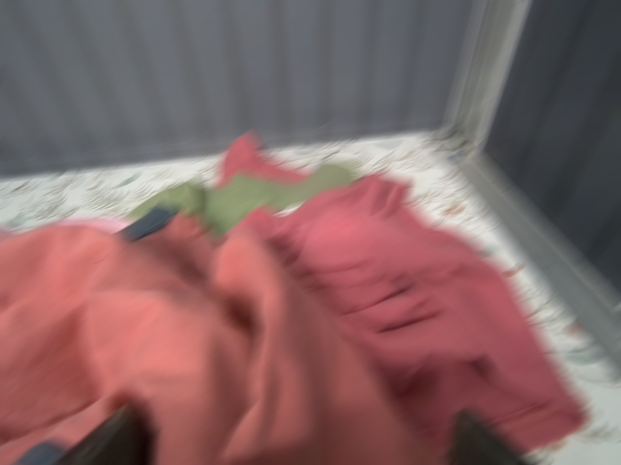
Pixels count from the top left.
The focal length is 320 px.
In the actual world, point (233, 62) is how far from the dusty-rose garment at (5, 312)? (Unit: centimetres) 35.2 centimeters.
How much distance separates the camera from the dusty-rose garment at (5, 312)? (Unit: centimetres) 13.9 centimeters.
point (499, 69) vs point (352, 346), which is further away Point (499, 69).
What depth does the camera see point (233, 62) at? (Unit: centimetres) 40.0 centimeters.
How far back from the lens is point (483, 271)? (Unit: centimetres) 20.2 centimeters.
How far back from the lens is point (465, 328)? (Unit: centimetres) 18.3 centimeters.
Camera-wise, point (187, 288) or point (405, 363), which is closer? Point (187, 288).
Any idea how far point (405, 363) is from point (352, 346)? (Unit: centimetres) 3.6 centimeters.
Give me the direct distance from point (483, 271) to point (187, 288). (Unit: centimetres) 17.4 centimeters.
